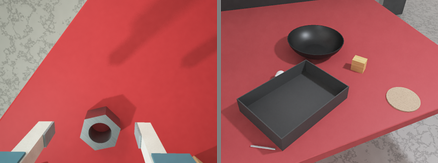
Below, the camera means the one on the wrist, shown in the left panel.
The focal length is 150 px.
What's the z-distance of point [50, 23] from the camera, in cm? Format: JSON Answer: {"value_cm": 77.7}
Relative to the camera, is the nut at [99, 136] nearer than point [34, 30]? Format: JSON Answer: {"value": true}
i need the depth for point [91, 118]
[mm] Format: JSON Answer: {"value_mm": 150}
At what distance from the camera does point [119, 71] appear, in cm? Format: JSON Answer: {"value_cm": 15.7}
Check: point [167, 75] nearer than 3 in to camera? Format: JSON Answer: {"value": false}
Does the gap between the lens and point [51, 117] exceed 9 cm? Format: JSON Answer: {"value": true}
